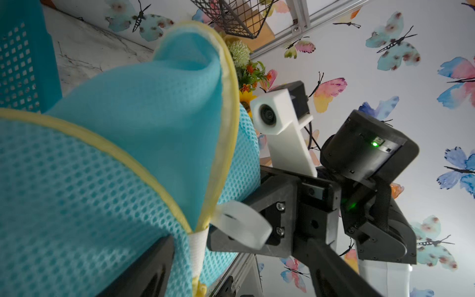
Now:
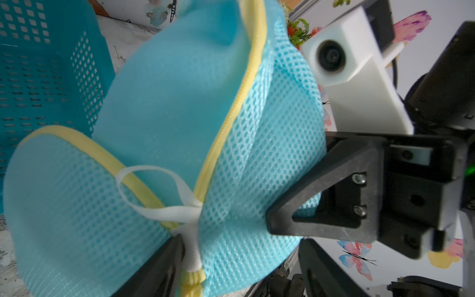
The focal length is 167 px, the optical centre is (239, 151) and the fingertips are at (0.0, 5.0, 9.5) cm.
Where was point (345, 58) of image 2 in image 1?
[276, 119]
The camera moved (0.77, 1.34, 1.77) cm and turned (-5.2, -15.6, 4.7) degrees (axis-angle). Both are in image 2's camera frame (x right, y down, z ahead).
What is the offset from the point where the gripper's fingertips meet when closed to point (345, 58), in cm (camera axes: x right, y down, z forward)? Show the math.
In image 1: (276, 119)
Lens distortion: small, but non-square pixels can throw off triangulation
Depth by eye ≈ 9.0 cm
Right of the camera ≈ 5.7 cm
Down from the camera ≈ -4.7 cm
Offset = (right, down, depth) − fingertips = (5.7, -4.7, 9.0) − (0.0, 5.0, 9.5) = (5.7, -9.7, -0.5) cm
Between the fingers? no
